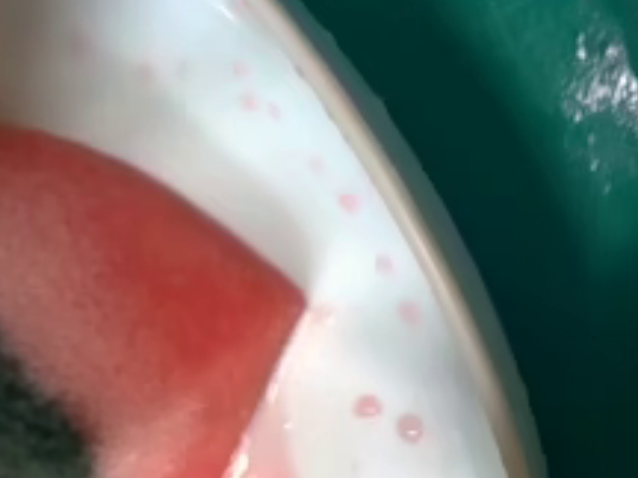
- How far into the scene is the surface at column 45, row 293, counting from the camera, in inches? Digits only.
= 4.4
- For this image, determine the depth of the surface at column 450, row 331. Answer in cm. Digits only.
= 9.3
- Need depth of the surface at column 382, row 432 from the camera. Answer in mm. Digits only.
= 100
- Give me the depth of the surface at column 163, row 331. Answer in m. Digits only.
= 0.107
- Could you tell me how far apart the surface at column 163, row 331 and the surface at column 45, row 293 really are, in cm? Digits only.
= 1.5
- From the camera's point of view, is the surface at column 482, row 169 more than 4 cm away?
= Yes.
